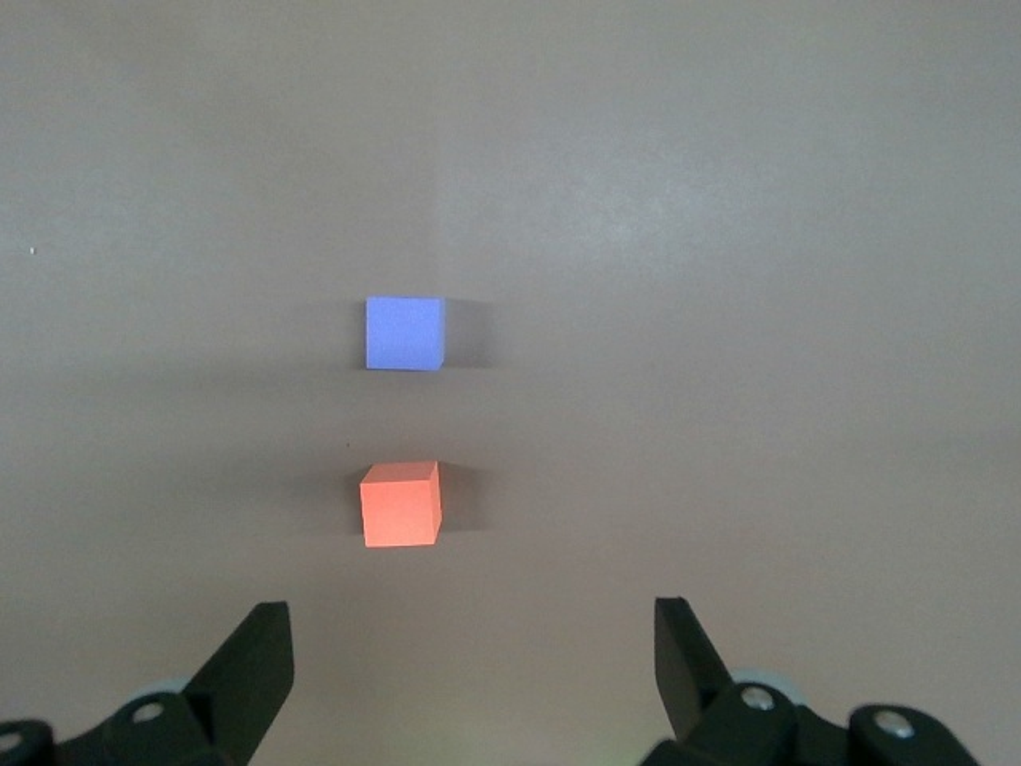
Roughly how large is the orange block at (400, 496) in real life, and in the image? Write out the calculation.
Actual span ≈ 7.4 cm
Edge pixels: (399, 462), (403, 544)
Span in pixels = √((403 − 399)² + (544 − 462)²) = 82 px
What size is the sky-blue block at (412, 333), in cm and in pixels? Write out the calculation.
Actual span ≈ 6.4 cm
Edge pixels: (367, 333), (444, 333)
Span in pixels = 444 − 367 = 77 px
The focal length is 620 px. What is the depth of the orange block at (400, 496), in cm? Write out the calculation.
Distance from the camera = focal length × actual span ÷ span in pixels = 620 × 7.4 ÷ 82 = 56.0 cm
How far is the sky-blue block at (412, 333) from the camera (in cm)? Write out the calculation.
Distance from the camera = focal length × actual span ÷ span in pixels = 620 × 6.4 ÷ 77 = 51.5 cm
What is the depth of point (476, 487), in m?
0.601
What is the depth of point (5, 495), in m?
0.600
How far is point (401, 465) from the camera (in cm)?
59.1
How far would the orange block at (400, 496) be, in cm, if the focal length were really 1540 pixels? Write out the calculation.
Distance from the camera = focal length × actual span ÷ span in pixels = 1540 × 7.4 ÷ 82 = 139.0 cm
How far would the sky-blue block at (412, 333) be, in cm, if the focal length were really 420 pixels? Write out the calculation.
Distance from the camera = focal length × actual span ÷ span in pixels = 420 × 6.4 ÷ 77 = 34.9 cm
